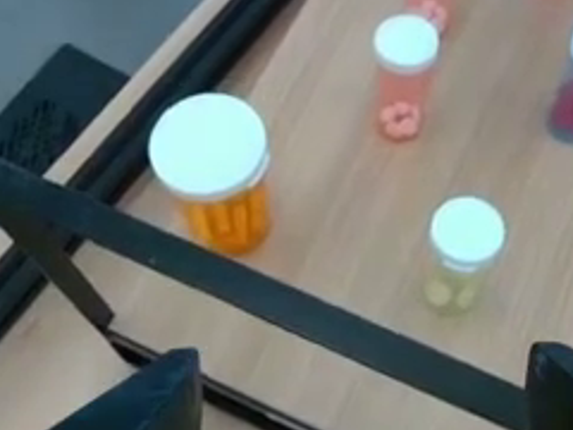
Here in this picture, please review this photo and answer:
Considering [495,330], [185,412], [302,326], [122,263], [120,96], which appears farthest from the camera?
[120,96]

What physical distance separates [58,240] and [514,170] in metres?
0.210

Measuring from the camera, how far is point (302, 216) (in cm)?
35.7

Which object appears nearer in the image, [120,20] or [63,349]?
[63,349]

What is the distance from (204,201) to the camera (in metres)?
0.297

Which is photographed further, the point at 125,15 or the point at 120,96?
the point at 125,15

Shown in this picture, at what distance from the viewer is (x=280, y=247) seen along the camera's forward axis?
0.351 meters

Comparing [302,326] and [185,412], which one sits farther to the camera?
[302,326]

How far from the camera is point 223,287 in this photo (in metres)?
0.199

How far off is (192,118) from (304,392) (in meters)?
0.121

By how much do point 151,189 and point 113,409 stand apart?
1.116 ft

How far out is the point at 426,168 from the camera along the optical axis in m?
0.365

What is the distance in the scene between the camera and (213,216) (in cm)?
32.3

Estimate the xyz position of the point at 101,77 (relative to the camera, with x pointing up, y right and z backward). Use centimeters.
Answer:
(14.0, -18.9, -79.7)

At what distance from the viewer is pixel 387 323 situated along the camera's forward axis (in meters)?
0.331

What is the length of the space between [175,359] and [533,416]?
0.048m

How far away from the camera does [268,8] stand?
1.501ft

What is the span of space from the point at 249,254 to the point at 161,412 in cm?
26.8

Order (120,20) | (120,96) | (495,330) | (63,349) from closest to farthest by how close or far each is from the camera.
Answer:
(495,330)
(63,349)
(120,96)
(120,20)

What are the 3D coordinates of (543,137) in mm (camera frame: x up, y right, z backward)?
(37, 122, -369)

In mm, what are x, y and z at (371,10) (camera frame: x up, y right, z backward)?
(106, 44, -409)

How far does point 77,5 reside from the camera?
63.11 inches

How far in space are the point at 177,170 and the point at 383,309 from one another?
108mm
